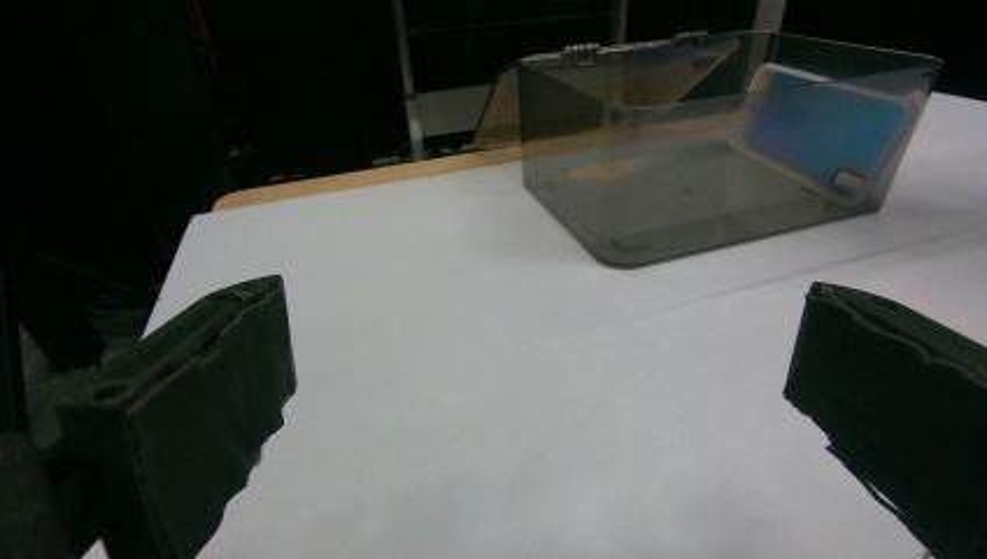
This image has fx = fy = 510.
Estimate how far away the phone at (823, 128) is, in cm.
29.2
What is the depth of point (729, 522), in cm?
17.6
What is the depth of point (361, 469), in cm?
20.2
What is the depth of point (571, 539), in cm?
17.5
